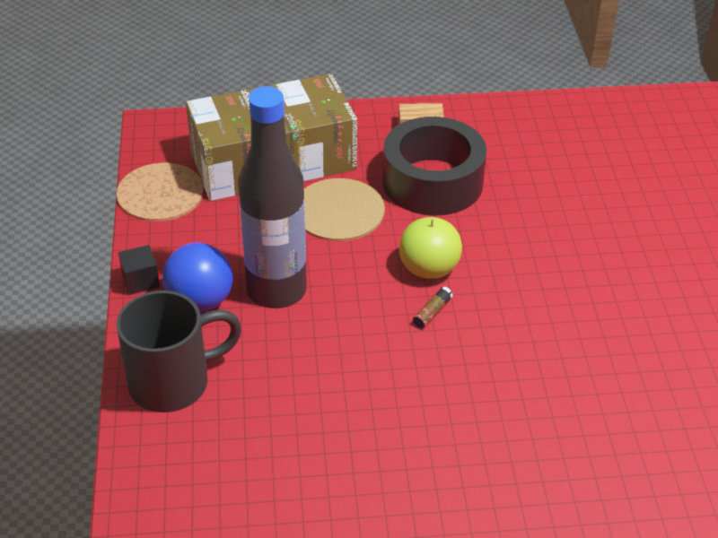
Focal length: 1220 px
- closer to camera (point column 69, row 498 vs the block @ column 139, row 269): the block @ column 139, row 269
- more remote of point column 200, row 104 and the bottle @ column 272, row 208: point column 200, row 104
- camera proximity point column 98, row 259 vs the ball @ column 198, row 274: the ball @ column 198, row 274
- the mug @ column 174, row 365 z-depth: 1057 millimeters
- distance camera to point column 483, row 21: 2650 millimeters
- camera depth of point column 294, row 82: 1337 millimeters
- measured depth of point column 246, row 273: 1181 millimeters
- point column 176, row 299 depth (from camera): 1092 millimeters
